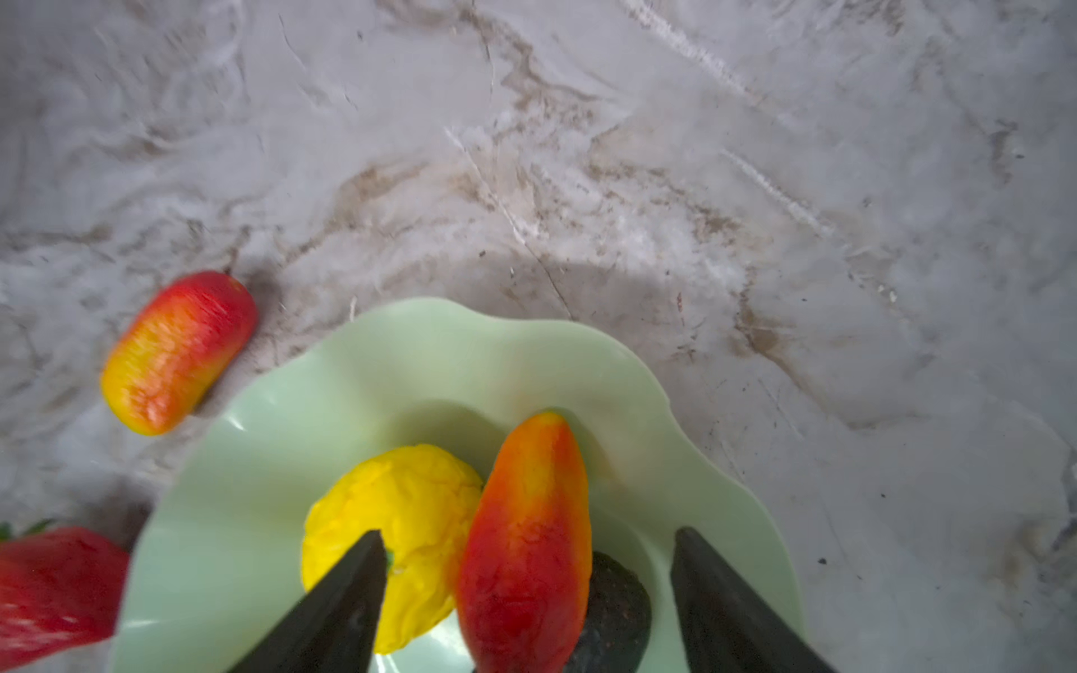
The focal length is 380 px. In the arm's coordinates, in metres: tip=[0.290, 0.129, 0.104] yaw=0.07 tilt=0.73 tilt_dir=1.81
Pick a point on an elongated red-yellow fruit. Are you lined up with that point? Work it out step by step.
Elongated red-yellow fruit: at (525, 568)
Where the gripper would land if it went straight down: (537, 528)
Offset right in the picture ≈ -0.003 m
Offset up in the picture ≈ -0.009 m
Picture right, in the arm's axes = (cos(yaw), sin(yaw)) = (cos(0.07), sin(0.07)) = (0.998, 0.070)
Picture up, in the arm's axes = (-sin(yaw), cos(yaw)) = (-0.070, 0.998)
Move = offset right * picture right + offset up * picture up = -0.003 * (0.998, 0.070) + (-0.009) * (-0.070, 0.998) = (-0.002, -0.009) m
Goal = tip + move = (0.290, 0.129) + (-0.002, -0.009) = (0.288, 0.120) m
Length of the move = sqrt((-0.002)^2 + (-0.009)^2) = 0.009 m
Lined up (within 0.02 m)? 0.009 < 0.02, so yes
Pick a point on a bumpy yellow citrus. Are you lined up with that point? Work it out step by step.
Bumpy yellow citrus: at (409, 494)
Where the gripper would land if it went straight down: (537, 528)
Offset right in the picture ≈ -0.045 m
Offset up in the picture ≈ 0.007 m
Picture right, in the arm's axes = (cos(yaw), sin(yaw)) = (cos(0.07), sin(0.07)) = (0.998, 0.070)
Picture up, in the arm's axes = (-sin(yaw), cos(yaw)) = (-0.070, 0.998)
Move = offset right * picture right + offset up * picture up = -0.045 * (0.998, 0.070) + 0.007 * (-0.070, 0.998) = (-0.045, 0.004) m
Goal = tip + move = (0.290, 0.129) + (-0.045, 0.004) = (0.245, 0.133) m
Length of the move = sqrt((-0.045)^2 + 0.004^2) = 0.045 m
Lined up (within 0.02 m)? 0.045 >= 0.02, so no
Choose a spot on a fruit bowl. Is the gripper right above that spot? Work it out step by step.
Fruit bowl: at (428, 372)
Where the gripper would land if it went straight down: (537, 528)
Offset right in the picture ≈ -0.047 m
Offset up in the picture ≈ 0.048 m
Picture right, in the arm's axes = (cos(yaw), sin(yaw)) = (cos(0.07), sin(0.07)) = (0.998, 0.070)
Picture up, in the arm's axes = (-sin(yaw), cos(yaw)) = (-0.070, 0.998)
Move = offset right * picture right + offset up * picture up = -0.047 * (0.998, 0.070) + 0.048 * (-0.070, 0.998) = (-0.050, 0.045) m
Goal = tip + move = (0.290, 0.129) + (-0.050, 0.045) = (0.240, 0.174) m
Length of the move = sqrt((-0.050)^2 + 0.045^2) = 0.067 m
Lined up (within 0.02 m)? 0.067 >= 0.02, so no
